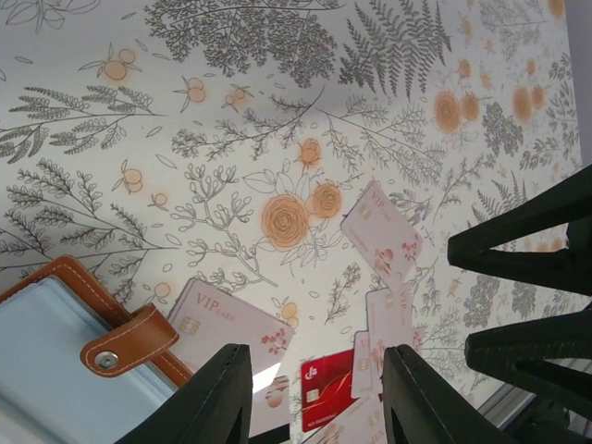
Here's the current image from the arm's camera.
The z-distance from the camera to the spot at pixel <139, 411> is 205 mm.
The z-distance from the camera to the spot at pixel <100, 335> is 192 mm.
The z-distance from the camera to the spot at pixel <367, 417> is 338 mm.
The z-distance from the camera to the spot at pixel <420, 221> is 371 mm.
